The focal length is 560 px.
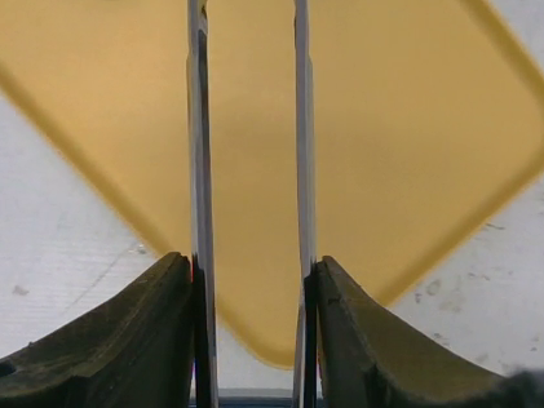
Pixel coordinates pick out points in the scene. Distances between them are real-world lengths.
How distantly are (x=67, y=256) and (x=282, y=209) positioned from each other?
0.402 ft

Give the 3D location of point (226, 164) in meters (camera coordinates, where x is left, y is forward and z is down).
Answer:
(0.025, 0.308, -0.022)

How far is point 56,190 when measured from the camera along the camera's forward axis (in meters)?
0.30

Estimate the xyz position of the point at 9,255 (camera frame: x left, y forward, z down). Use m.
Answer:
(0.146, 0.309, 0.028)

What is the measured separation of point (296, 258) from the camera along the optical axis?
31.8 centimetres

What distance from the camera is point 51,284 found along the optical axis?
1.027 feet

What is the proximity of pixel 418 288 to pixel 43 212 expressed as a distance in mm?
217

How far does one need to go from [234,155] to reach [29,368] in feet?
0.78

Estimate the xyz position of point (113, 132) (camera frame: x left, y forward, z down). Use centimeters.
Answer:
(8.6, 30.2, -3.9)

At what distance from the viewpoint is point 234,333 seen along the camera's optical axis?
313 millimetres

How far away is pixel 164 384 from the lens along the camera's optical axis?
106 millimetres

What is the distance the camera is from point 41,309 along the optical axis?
31.5cm

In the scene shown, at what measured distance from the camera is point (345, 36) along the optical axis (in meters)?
0.30

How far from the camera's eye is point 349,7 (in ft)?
0.98

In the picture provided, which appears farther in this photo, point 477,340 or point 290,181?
point 477,340

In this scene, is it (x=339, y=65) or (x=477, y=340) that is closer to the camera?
(x=339, y=65)

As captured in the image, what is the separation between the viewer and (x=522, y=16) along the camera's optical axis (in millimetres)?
308

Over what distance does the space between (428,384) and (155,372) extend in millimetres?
53

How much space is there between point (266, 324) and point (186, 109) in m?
0.13

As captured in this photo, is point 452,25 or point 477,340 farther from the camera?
point 477,340

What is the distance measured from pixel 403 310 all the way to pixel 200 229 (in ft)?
0.42
